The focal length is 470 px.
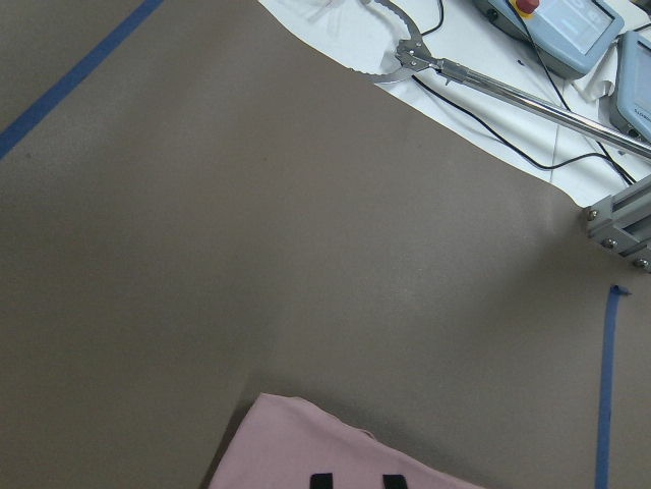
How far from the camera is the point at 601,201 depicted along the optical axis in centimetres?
38.1

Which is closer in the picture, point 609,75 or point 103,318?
point 103,318

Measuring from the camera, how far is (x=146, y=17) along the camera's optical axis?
32.0 cm

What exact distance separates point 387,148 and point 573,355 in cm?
19.6

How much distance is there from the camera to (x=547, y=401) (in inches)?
11.99

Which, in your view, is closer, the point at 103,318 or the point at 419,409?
the point at 103,318

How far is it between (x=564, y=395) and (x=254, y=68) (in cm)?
30.6

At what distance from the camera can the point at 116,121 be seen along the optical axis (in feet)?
0.917

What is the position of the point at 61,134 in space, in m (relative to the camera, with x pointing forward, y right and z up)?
(0.264, -0.148, 0.063)

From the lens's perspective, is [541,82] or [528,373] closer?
[528,373]

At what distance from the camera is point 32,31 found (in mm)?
285

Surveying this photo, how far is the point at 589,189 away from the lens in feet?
1.921

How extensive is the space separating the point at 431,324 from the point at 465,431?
6.5 centimetres

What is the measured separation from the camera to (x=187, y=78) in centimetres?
31.1

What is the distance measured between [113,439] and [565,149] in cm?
59.6

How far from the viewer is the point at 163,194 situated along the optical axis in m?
0.271

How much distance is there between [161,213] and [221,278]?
0.050m

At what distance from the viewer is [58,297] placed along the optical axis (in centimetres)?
22.9

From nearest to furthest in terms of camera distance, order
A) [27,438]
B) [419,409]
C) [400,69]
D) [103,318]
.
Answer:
1. [27,438]
2. [103,318]
3. [419,409]
4. [400,69]

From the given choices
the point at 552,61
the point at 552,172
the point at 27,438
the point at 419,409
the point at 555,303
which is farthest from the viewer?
the point at 552,61

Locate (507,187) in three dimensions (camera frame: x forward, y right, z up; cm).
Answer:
(37.4, 14.3, 4.7)

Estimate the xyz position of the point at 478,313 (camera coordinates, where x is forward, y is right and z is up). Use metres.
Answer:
(0.315, 0.101, -0.044)

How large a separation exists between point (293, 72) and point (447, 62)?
0.875ft
